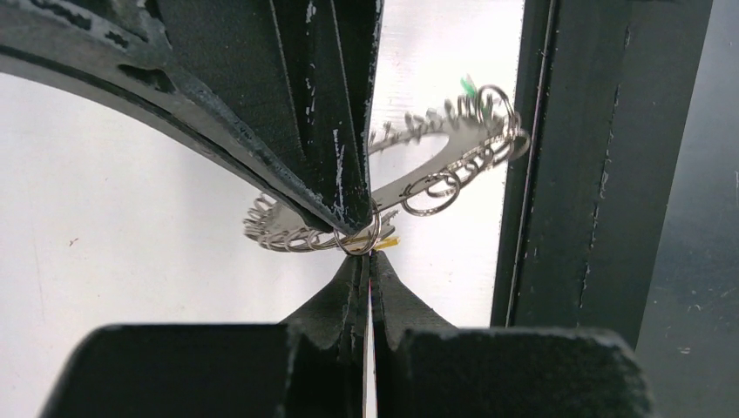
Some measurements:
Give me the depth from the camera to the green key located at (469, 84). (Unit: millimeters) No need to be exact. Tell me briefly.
332 mm from the camera.
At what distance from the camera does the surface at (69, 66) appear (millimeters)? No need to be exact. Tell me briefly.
Around 64 mm.
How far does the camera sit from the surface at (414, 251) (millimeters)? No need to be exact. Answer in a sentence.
I'd estimate 362 mm.
